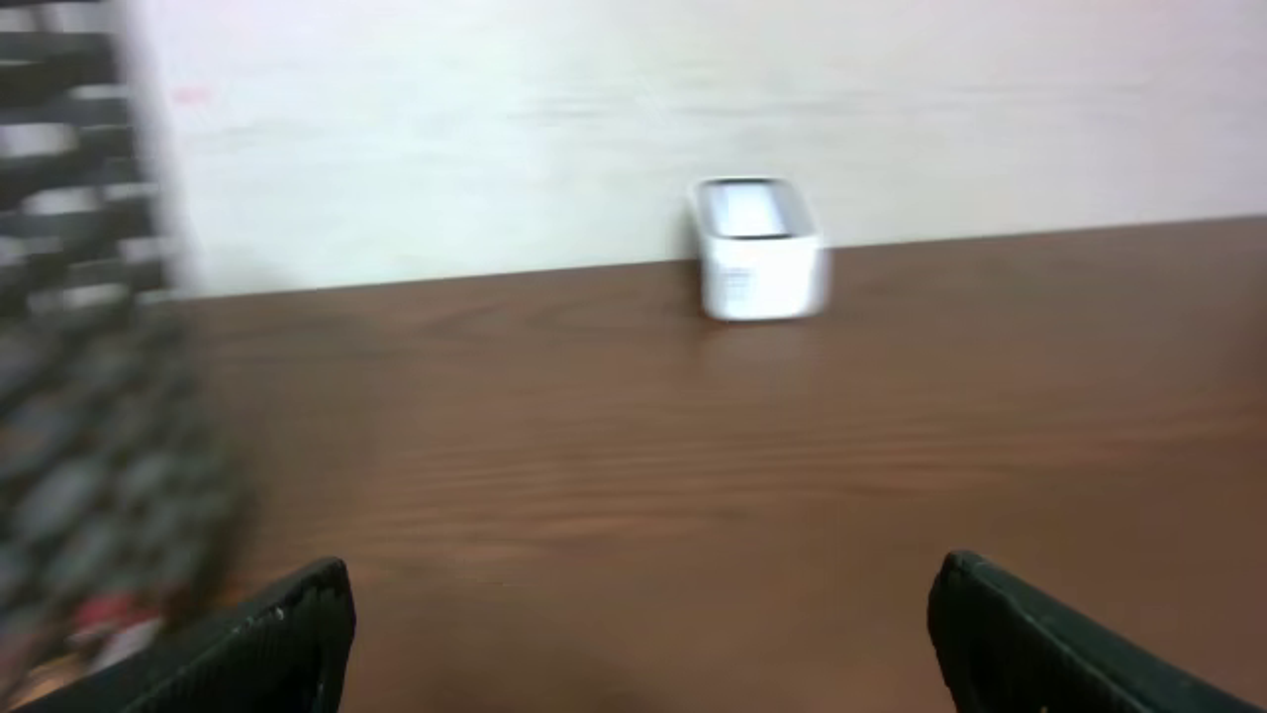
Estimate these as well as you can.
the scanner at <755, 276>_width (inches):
3.8
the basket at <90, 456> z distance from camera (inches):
8.2
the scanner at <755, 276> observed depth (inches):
20.1
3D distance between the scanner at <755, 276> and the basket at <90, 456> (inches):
16.5
